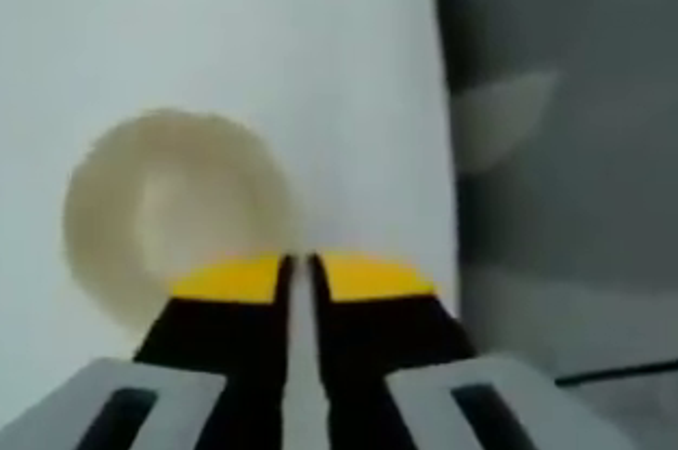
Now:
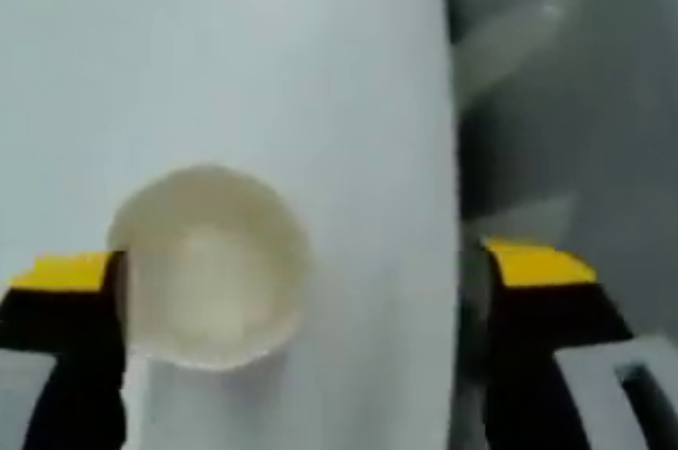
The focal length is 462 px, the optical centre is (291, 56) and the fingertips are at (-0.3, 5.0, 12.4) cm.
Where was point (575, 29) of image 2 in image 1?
out of view
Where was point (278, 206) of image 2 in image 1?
[250, 144]
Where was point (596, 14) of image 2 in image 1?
out of view
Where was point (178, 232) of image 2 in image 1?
[139, 194]
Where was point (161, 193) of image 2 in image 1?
[117, 148]
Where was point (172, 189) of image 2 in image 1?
[129, 142]
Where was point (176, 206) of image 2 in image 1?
[135, 159]
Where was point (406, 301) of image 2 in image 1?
[397, 207]
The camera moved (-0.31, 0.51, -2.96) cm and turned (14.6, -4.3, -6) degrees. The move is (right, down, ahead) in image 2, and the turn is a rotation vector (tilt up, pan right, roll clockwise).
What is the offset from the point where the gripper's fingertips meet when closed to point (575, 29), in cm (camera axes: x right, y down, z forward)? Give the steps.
In image 1: out of view, so can't triangulate
Depth by eye ≈ 28.2 cm
Right of the camera ≈ 20.1 cm
Down from the camera ≈ -1.9 cm
From the fingertips = (right, down, depth) - fingertips = (20.1, -1.9, 28.2) - (-0.3, 5.0, 12.4) = (20.4, -6.9, 15.8) cm
Between the fingers? no
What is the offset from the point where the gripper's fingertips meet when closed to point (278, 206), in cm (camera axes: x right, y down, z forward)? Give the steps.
In image 1: (250, 144)
Lens distortion: too large to triangulate
Depth by eye ≈ 16.3 cm
Right of the camera ≈ -0.5 cm
Down from the camera ≈ 5.5 cm
From the fingertips = (right, down, depth) - fingertips = (-0.5, 5.5, 16.3) - (-0.3, 5.0, 12.4) = (-0.2, 0.5, 3.9) cm
Between the fingers? no
